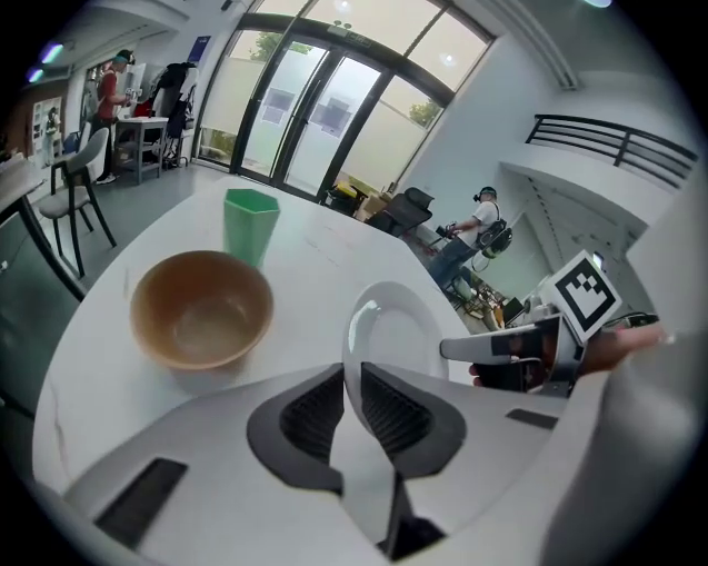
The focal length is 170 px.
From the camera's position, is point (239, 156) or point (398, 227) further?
point (239, 156)

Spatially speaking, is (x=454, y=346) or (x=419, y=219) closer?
(x=454, y=346)

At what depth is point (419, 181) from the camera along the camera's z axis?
2.16 metres

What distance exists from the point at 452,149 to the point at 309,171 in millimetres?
2186

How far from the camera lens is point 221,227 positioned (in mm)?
236

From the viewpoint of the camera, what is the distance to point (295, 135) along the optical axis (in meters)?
1.90

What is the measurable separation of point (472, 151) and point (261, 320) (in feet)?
10.47

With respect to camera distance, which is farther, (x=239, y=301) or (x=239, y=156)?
(x=239, y=156)

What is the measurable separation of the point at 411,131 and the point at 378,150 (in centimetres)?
60.1

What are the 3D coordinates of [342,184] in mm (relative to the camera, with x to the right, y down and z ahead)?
(-174, -1582, 2443)

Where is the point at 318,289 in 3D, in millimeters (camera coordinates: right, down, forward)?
(-54, 10, 251)

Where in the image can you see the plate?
(392, 331)

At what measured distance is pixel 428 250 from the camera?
224.6cm

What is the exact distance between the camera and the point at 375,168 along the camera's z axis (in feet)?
7.57

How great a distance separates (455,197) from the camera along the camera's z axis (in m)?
2.27

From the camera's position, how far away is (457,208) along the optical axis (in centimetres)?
238.0

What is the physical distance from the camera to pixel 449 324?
1.241 feet

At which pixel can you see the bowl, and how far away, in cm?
(202,308), 13.3 cm

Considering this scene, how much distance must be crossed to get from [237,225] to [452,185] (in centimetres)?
297.4
